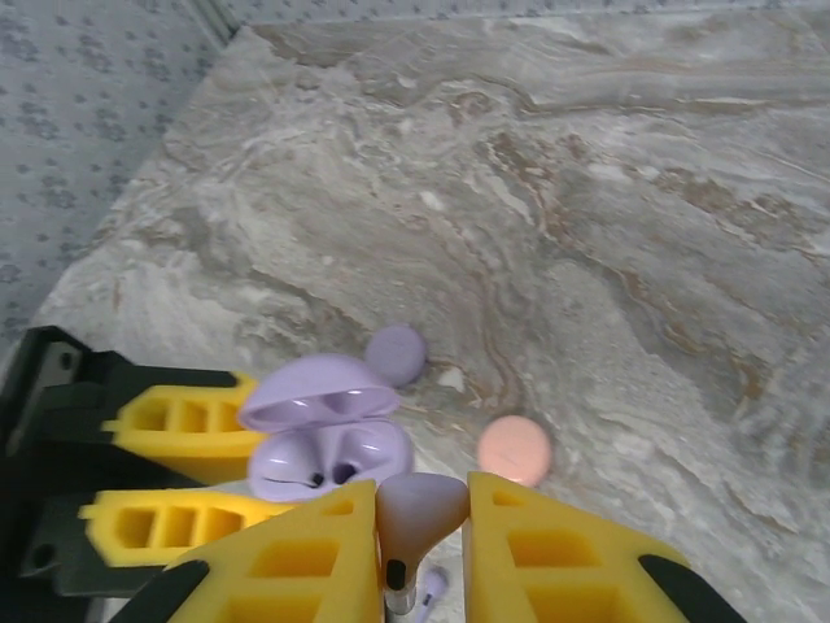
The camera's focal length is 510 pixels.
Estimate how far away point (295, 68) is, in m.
0.651
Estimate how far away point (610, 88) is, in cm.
46.6
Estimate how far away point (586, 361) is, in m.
0.362
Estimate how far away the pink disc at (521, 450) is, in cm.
32.8
